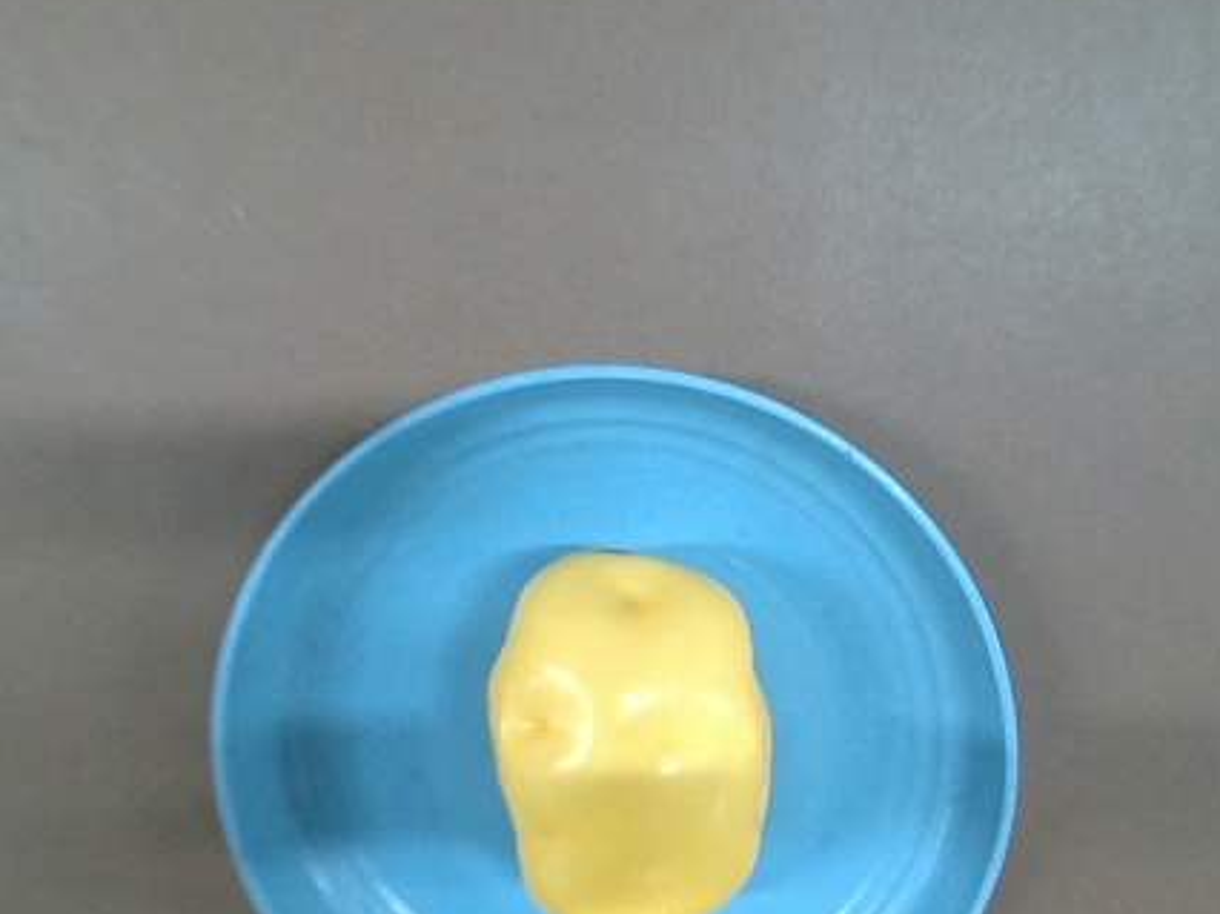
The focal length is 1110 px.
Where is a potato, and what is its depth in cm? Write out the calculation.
Position in the image: (628, 743)
Edge pixels: (498, 776), (768, 711)
Size in the image = √((768 − 498)² + (776 − 711)²) = 278 px
True size ≈ 6.1 cm
Depth = focal length × true size ÷ size in the image = 1110 × 6.1 ÷ 278 = 24.4 cm
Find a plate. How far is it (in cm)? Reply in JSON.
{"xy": [339, 700], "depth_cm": 29.0}
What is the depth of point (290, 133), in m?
0.27
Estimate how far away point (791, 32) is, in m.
0.26
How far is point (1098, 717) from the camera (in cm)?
28.2
